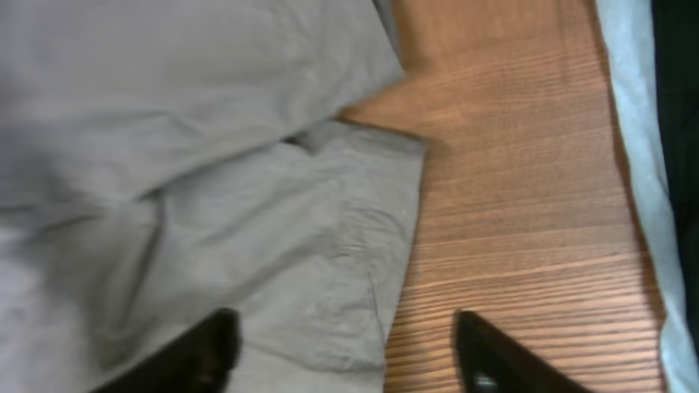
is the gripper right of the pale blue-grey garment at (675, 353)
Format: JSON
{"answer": false}

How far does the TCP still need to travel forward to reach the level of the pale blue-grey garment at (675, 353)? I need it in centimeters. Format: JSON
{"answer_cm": 11.2}

